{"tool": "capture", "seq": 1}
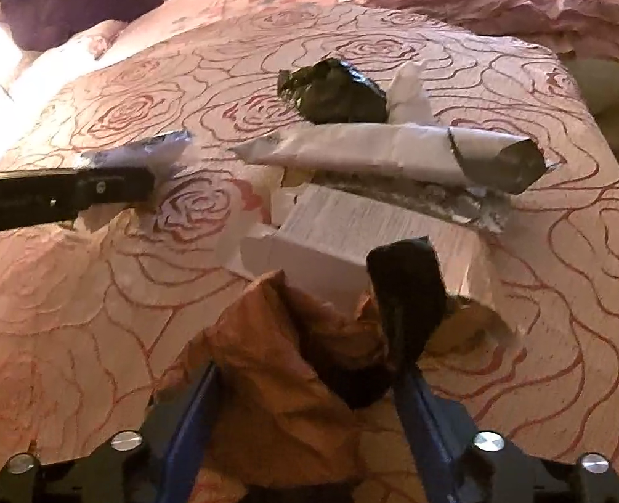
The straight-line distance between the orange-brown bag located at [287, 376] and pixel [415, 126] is 126 millimetres.
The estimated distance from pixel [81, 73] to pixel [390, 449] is 1188 millimetres.
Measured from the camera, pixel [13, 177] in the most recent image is 101 millimetres away.
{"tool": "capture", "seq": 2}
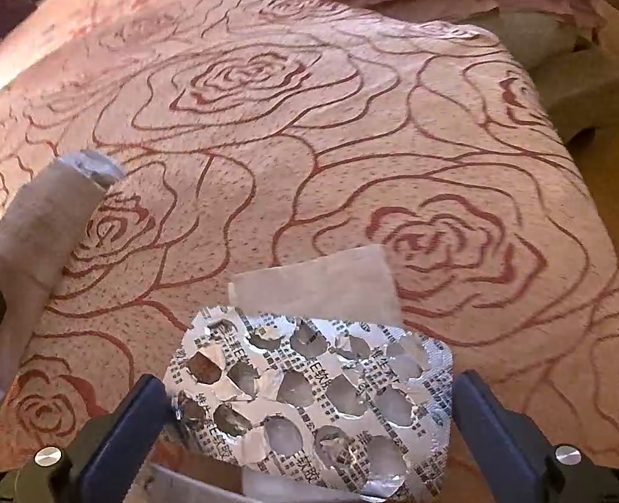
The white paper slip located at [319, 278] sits 137 millimetres from the camera.
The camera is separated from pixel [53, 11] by 786 millimetres.
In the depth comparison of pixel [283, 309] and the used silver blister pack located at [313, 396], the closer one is the used silver blister pack located at [313, 396].
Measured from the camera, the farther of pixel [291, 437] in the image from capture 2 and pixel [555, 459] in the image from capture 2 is pixel [291, 437] in the image from capture 2.
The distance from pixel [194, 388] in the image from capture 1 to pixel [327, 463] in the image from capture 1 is 45 millimetres.
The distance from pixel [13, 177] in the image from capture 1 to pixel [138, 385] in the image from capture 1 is 106 millimetres.
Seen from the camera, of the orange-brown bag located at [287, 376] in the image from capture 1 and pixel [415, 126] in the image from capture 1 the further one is pixel [415, 126] in the image from capture 1.
